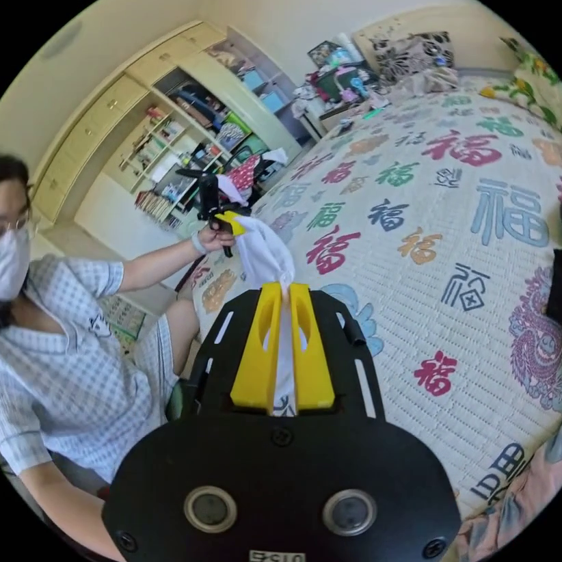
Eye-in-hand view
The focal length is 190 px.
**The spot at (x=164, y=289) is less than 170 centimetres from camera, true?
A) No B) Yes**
A

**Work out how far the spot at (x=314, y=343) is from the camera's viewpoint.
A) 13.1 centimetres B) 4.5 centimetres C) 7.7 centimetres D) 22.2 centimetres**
C

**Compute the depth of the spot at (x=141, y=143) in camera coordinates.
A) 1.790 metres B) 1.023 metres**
A

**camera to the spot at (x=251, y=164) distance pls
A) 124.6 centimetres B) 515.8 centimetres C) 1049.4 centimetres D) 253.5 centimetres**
A

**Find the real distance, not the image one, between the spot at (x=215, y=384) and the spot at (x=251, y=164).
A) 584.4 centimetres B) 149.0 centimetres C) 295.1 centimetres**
B

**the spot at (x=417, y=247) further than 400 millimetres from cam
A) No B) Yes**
A

